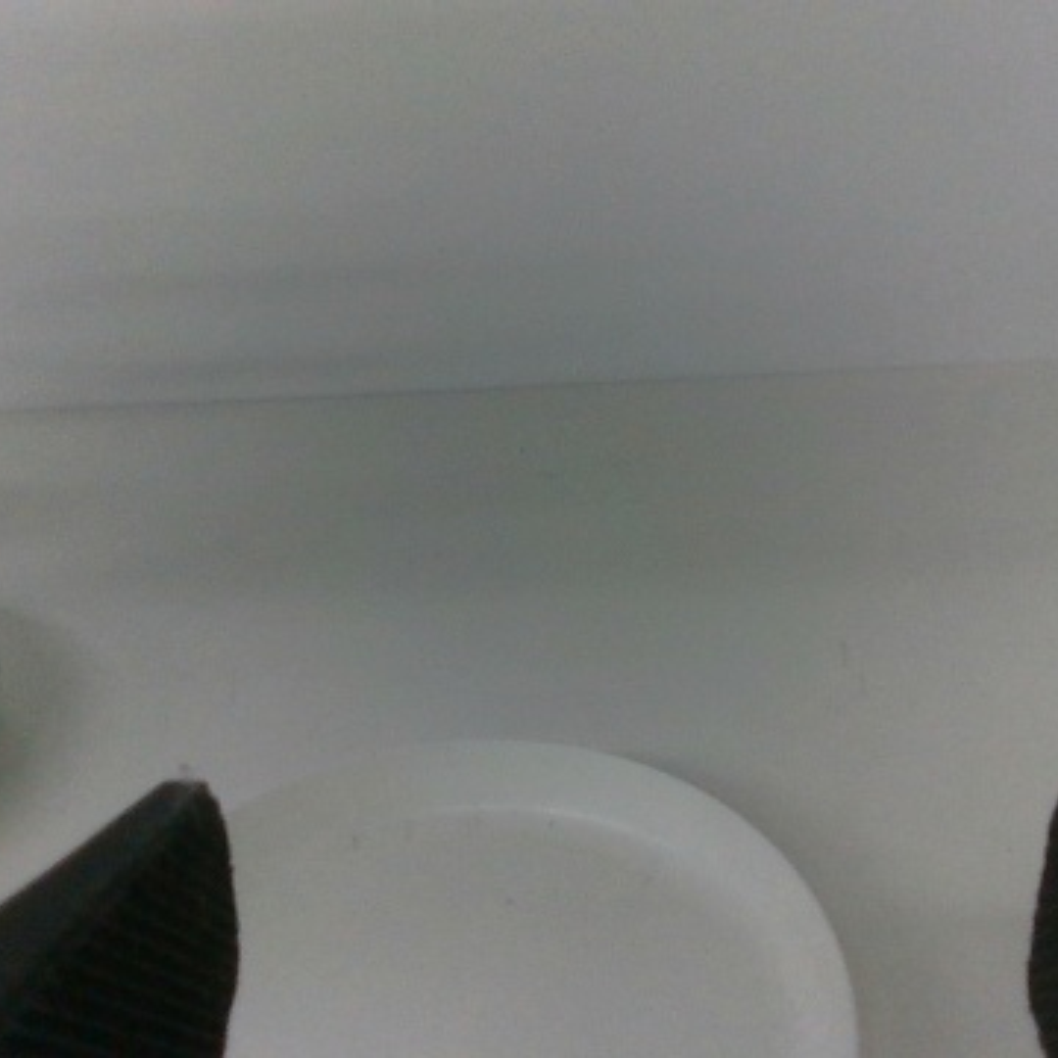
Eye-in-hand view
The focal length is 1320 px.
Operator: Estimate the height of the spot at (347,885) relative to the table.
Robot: 0.0 cm
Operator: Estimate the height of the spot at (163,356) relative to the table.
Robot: 2.7 cm
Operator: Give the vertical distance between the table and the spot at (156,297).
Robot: 5.7 cm
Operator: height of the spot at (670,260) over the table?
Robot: 6.3 cm
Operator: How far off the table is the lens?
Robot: 25.2 cm
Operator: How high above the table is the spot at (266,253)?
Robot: 7.6 cm
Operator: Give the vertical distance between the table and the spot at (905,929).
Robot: 0.0 cm
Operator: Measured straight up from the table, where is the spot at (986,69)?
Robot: 13.9 cm
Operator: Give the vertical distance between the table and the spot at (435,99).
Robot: 14.1 cm
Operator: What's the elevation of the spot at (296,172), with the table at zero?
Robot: 11.3 cm
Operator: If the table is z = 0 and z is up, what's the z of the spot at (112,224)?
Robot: 9.3 cm
